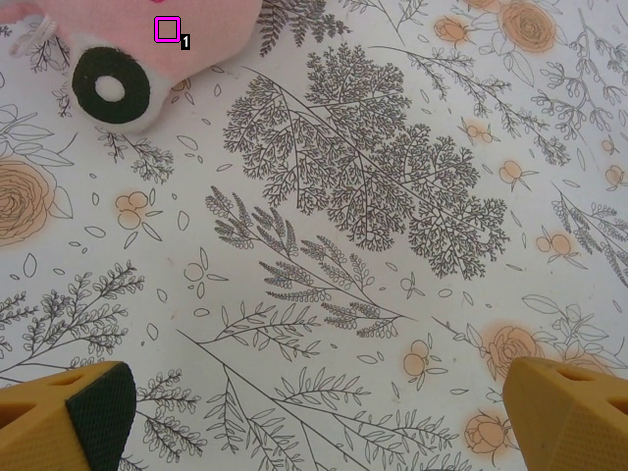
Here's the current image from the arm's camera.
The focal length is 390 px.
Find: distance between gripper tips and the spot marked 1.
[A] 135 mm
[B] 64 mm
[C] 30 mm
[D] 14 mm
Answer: A
